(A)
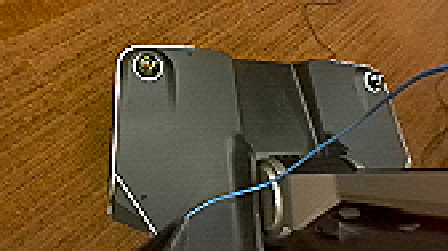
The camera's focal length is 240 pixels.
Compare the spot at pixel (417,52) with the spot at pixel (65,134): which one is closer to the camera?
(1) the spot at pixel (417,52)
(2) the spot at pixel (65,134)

(2)

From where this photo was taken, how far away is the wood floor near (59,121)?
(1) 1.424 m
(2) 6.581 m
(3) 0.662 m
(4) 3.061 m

(3)

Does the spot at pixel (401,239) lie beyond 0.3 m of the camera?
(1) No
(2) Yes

(1)

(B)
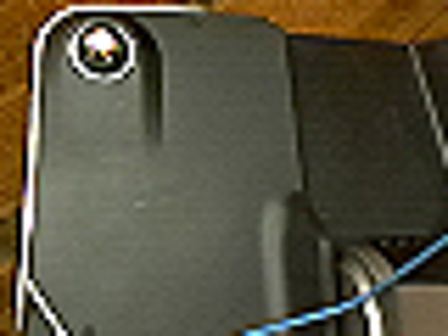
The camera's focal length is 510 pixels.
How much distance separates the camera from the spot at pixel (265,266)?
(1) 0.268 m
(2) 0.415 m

(2)

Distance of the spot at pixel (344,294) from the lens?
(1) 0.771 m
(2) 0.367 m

(2)

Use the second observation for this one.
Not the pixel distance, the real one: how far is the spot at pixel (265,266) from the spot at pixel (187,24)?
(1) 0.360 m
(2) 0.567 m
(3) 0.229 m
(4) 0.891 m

(3)

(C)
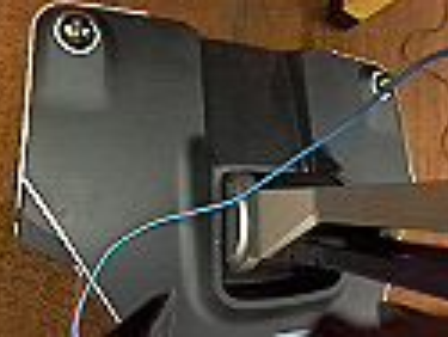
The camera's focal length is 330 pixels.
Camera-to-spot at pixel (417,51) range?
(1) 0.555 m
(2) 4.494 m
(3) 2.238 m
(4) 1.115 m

(4)

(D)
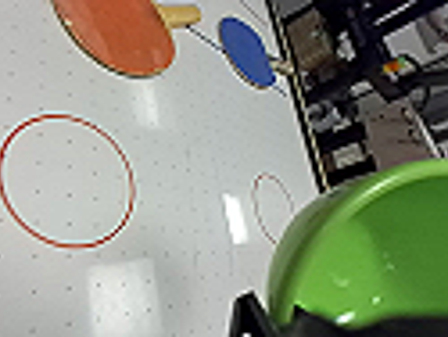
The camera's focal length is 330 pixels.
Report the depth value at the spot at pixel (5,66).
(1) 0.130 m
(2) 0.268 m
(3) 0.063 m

(2)

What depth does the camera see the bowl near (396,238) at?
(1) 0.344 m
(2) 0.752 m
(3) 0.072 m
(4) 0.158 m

(4)

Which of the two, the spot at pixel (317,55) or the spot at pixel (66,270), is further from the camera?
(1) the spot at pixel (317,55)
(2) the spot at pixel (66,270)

(1)

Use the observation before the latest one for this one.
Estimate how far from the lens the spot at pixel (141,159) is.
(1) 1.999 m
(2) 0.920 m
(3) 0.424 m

(3)

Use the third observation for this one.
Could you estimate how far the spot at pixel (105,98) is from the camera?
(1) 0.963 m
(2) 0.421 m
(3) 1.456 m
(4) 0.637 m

(2)

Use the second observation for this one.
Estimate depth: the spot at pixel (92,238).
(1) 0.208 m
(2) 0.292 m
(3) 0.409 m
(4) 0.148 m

(3)

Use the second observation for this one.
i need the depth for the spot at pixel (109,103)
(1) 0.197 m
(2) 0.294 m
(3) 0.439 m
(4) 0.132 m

(3)

